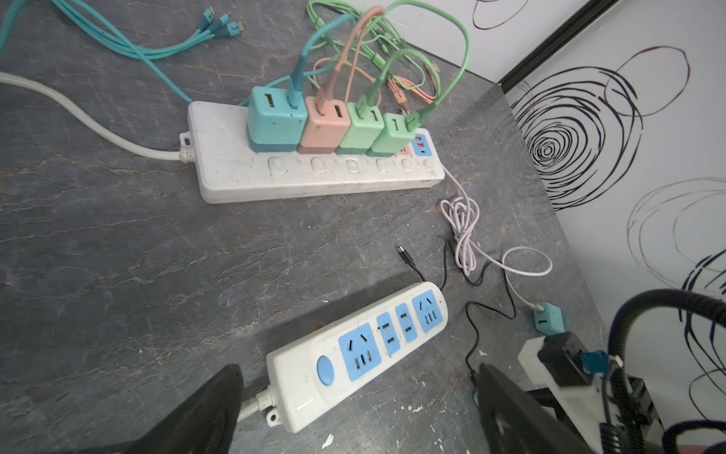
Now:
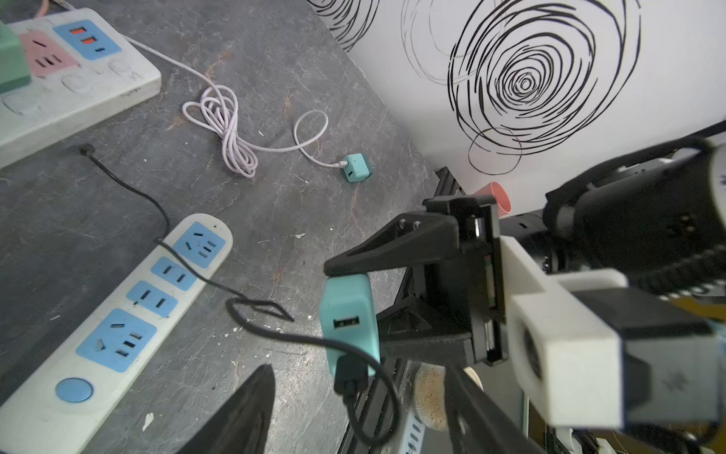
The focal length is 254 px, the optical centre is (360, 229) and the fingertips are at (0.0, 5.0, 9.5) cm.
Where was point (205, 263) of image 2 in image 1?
[425, 328]
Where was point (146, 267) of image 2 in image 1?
[394, 304]
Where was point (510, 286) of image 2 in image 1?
out of view
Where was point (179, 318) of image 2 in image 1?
[394, 364]
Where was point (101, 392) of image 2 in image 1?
[335, 387]
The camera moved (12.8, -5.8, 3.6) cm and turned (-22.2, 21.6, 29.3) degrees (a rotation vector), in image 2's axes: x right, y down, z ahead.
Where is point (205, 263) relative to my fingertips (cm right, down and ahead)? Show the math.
Match in image 1: (425, 328)
Lens distortion: small
With the camera's turn undone = (425, 328) rotated by (22.2, -21.6, -29.3) degrees = (342, 209)
Parallax in x = 342 − 205 = 137 px
Pixels from centre = 342 − 360 = -18 px
Depth = (focal length × move right − pixels from centre × move ahead) ÷ parallax = (254 × 12.8 − (-18) × 3.6) ÷ 137 = (3251.2 − (-64.8)) ÷ 137 = 3316 ÷ 137 = 24.2 cm
Right of the camera = (x − centre x) × depth ÷ focal length = (205 − 360) × 24.2 ÷ 254 = -14.8 cm
Down from the camera = (y − centre y) × depth ÷ focal length = (263 − 229) × 24.2 ÷ 254 = 3.2 cm
Offset = (right, down, depth) − fingertips = (-14.8, 3.2, 24.2) − (0.0, 5.0, 9.5) = (-14.8, -1.8, 14.7) cm
Would closing now pinch that exact spot? no
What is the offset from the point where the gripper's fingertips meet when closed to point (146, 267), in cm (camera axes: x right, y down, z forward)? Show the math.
Match in image 1: (394, 304)
Lens distortion: small
With the camera's turn undone = (394, 304) rotated by (22.2, -21.6, -29.3) degrees = (307, 205)
Parallax in x = 307 − 146 = 161 px
Pixels from centre = 307 − 360 = -53 px
Depth = (focal length × move right − pixels from centre × move ahead) ÷ parallax = (254 × 12.8 − (-53) × 3.6) ÷ 161 = (3251.2 − (-190.8)) ÷ 161 = 3442 ÷ 161 = 21.4 cm
Right of the camera ≈ -18.1 cm
Down from the camera ≈ 3.0 cm
Offset = (right, down, depth) − fingertips = (-18.1, 3.0, 21.4) − (0.0, 5.0, 9.5) = (-18.1, -2.0, 11.9) cm
Would closing now pinch that exact spot? no
